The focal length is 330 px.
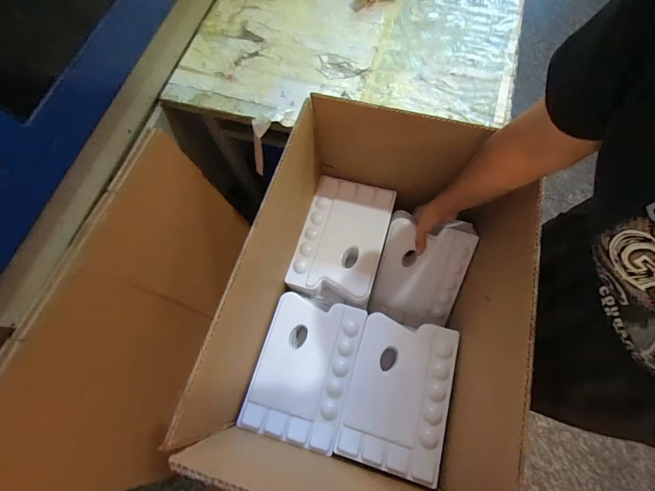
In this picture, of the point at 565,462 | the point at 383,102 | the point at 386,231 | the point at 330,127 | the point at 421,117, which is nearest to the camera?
the point at 421,117

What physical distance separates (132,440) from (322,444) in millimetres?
656

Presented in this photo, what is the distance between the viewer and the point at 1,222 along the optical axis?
0.561 m

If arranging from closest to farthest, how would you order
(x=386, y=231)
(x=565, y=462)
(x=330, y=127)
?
(x=330, y=127) → (x=386, y=231) → (x=565, y=462)

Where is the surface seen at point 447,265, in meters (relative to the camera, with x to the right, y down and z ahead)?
(0.235, 0.039, 0.648)

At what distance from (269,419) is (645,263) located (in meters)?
0.516

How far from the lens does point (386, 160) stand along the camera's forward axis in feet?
1.972

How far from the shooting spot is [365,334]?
59.6 cm

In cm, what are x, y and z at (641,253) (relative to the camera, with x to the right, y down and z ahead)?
(20.8, 0.6, 22.1)

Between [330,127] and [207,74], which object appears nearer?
[330,127]

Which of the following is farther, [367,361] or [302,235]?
[302,235]

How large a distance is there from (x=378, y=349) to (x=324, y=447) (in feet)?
0.580

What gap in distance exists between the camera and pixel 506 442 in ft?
1.739

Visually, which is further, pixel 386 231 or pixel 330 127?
pixel 386 231

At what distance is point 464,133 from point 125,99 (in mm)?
695

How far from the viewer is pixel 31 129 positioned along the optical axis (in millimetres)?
581

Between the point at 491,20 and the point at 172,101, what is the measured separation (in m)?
0.811

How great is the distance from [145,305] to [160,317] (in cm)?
6.1

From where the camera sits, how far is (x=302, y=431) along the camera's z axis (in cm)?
53.6

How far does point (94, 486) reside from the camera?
793 mm

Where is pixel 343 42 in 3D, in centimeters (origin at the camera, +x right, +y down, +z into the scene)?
(4.1, -50.5, 82.9)

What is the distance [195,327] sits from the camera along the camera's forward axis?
0.969m

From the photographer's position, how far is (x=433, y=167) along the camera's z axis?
1.876 feet
